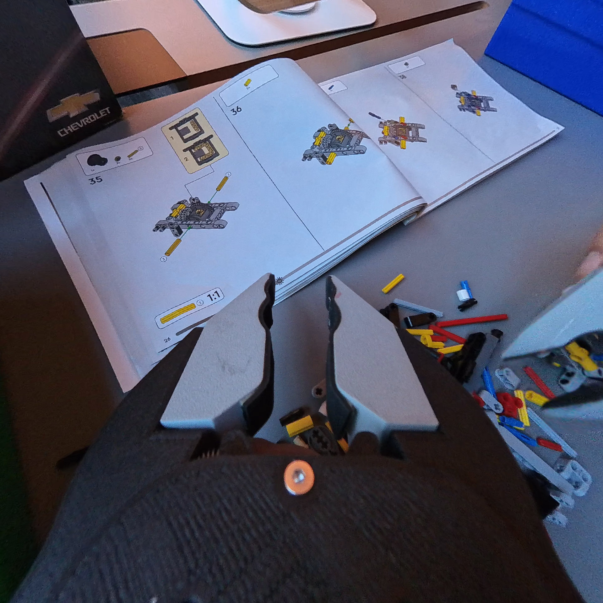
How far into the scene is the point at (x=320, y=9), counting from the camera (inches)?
13.5
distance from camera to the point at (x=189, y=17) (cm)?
30.5
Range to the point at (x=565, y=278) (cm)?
23.1
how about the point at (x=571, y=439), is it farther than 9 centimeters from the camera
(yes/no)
yes
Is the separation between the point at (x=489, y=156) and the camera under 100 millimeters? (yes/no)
no
